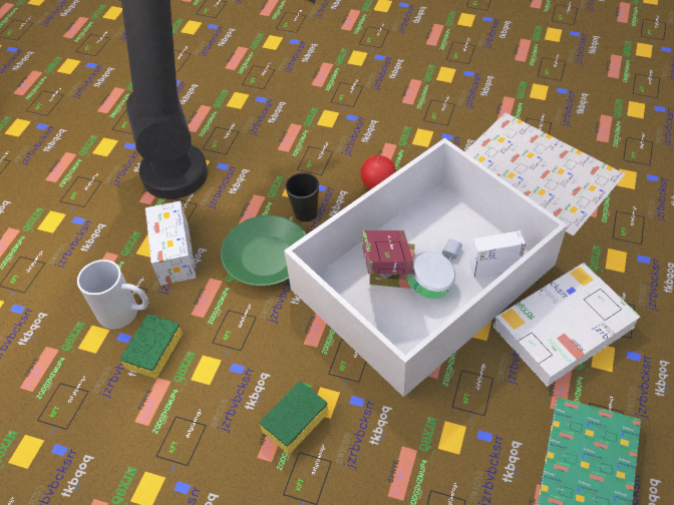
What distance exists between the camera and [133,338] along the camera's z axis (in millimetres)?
1314

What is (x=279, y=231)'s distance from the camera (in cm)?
147.2

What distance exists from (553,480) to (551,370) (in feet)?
0.60

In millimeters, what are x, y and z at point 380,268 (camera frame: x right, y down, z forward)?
(75, 27, 1280)

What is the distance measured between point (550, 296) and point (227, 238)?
613 mm

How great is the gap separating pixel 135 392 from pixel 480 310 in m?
0.60

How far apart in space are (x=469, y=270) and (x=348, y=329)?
0.28 metres

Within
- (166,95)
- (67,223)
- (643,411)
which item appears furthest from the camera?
(67,223)

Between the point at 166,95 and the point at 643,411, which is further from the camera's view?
the point at 166,95

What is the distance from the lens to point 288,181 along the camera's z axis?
4.760 feet

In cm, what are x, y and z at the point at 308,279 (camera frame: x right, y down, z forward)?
(-4.9, 4.6, 129.0)

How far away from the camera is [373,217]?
56.31 inches

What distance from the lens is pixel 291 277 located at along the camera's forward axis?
53.40 inches

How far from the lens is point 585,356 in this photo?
1262 millimetres

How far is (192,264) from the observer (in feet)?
4.61

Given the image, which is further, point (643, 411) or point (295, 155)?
point (295, 155)

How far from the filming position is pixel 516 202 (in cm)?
137.3

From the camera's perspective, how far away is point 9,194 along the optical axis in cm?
157.8

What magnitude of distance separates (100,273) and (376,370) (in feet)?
1.69

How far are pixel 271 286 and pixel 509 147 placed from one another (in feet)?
1.96

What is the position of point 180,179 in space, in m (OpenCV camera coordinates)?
(-0.317, -0.147, 1.533)

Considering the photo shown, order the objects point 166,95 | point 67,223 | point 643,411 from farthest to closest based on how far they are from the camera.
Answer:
point 67,223 → point 166,95 → point 643,411
